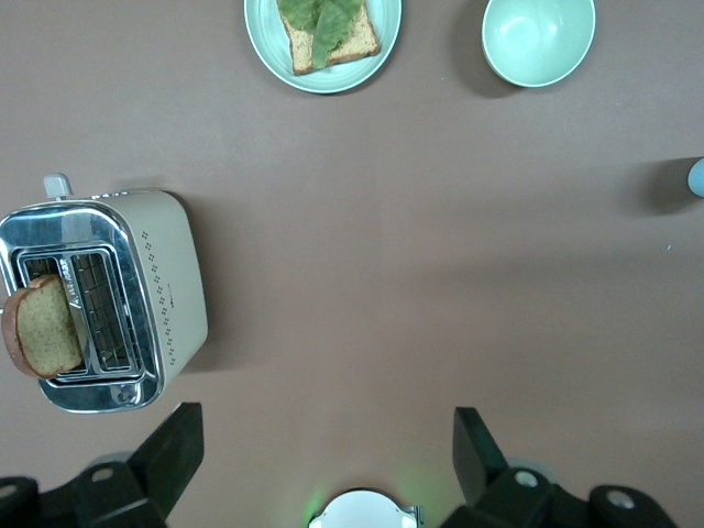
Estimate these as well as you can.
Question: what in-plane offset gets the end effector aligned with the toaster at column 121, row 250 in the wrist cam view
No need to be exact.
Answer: 0.24 m to the left / 0.06 m up

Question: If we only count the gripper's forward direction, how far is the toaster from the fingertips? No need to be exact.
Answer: 0.29 m

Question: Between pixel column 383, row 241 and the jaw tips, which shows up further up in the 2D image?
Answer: pixel column 383, row 241

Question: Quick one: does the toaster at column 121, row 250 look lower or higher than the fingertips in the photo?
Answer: higher

